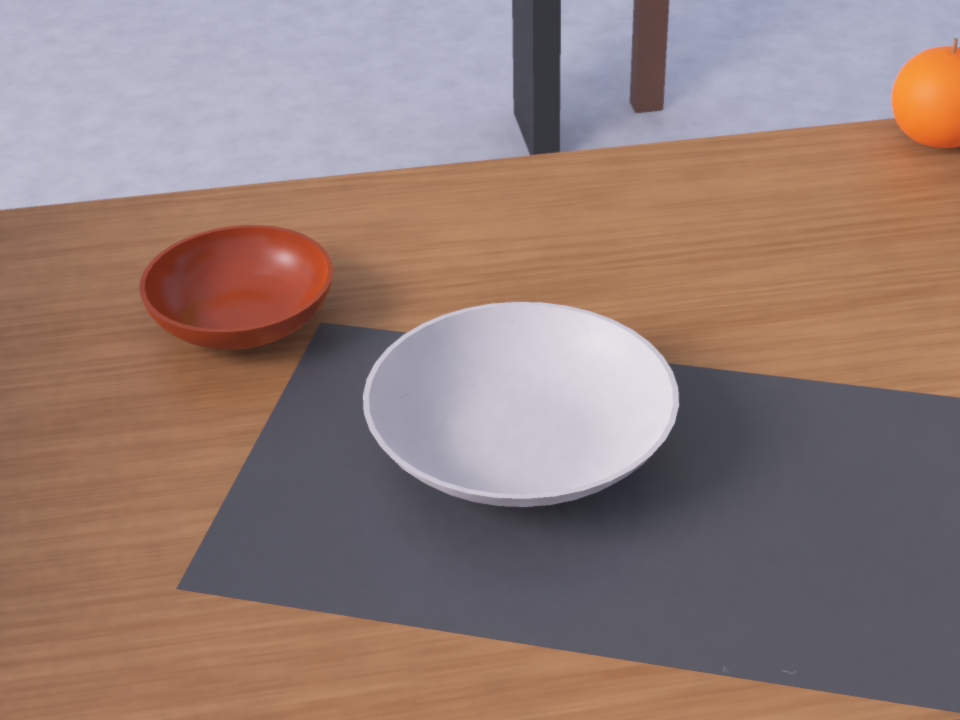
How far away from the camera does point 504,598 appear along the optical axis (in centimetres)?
68.9

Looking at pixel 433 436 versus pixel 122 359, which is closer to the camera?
pixel 433 436

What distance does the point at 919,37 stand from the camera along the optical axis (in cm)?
324.7

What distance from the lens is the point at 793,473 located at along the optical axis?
75.4 centimetres

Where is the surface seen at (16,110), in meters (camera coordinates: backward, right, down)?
(-3.074, -0.970, -0.522)

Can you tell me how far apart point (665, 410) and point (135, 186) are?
2219 millimetres

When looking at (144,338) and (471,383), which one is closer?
(471,383)

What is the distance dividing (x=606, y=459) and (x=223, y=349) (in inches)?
9.20

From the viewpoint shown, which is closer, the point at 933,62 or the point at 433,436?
the point at 433,436

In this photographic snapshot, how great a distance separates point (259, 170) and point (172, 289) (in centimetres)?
200.9

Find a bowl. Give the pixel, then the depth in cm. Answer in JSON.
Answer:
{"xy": [237, 285], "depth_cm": 89.7}

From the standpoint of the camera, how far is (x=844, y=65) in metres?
3.146

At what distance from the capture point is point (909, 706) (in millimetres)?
633

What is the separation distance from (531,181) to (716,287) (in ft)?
0.559

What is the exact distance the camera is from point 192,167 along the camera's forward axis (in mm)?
2863

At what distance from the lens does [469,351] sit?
81.6 centimetres

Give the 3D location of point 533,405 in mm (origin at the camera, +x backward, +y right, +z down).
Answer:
(-797, 29, 25)

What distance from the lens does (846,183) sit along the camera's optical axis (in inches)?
38.75
